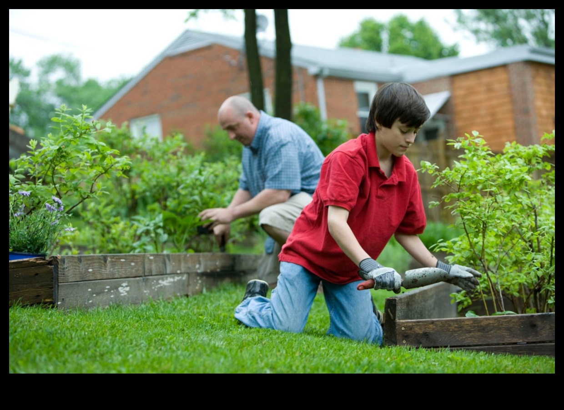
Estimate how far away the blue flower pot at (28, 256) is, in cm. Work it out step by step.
Edges: (9, 256), (45, 256)
True span: about 21.5 cm
Span in pixels = 45 - 9 = 36 px
Focal length: about 580 px
Depth = focal length * true span / span in pixels = 580 * 21.5 / 36 = 346.4 cm
